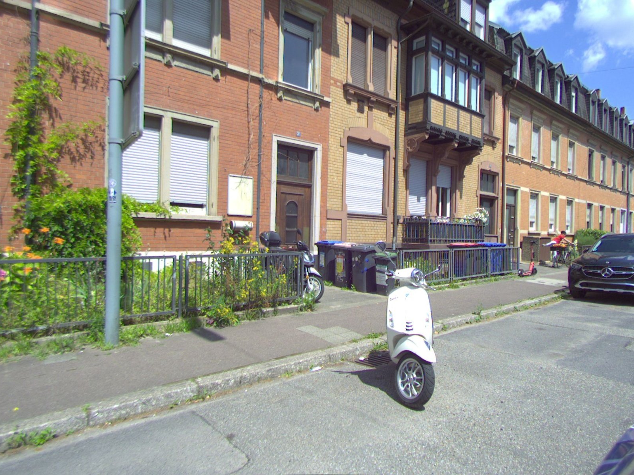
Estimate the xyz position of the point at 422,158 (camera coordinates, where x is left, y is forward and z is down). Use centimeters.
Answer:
(-369, 1361, -265)

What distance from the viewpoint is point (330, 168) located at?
10.8 meters

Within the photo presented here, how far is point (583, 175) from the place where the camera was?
22.7m

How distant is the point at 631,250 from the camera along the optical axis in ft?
31.5

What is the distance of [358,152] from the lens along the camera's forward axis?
11.7 metres

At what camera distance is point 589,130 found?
76.6ft

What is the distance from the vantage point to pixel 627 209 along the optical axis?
94.8ft

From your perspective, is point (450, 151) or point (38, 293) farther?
point (450, 151)

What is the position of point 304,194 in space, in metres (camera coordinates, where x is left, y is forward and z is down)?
(0.34, 10.52, -1.11)

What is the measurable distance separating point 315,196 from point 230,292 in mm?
4767

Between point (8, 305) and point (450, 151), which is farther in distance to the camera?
point (450, 151)

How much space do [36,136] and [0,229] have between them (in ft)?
5.19

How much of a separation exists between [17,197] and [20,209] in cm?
19

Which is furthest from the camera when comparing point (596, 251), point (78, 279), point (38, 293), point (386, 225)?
point (386, 225)

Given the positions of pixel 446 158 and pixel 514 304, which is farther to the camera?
pixel 446 158

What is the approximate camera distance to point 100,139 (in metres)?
7.28

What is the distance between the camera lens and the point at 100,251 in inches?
269

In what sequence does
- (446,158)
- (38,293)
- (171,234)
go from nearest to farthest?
(38,293) → (171,234) → (446,158)

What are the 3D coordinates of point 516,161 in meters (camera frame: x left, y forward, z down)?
(-9.04, 17.58, -3.32)

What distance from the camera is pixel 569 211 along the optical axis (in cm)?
2202

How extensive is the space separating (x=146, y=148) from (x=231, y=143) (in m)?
1.80

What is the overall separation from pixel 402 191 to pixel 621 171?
24.1 metres

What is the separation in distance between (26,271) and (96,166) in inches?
115
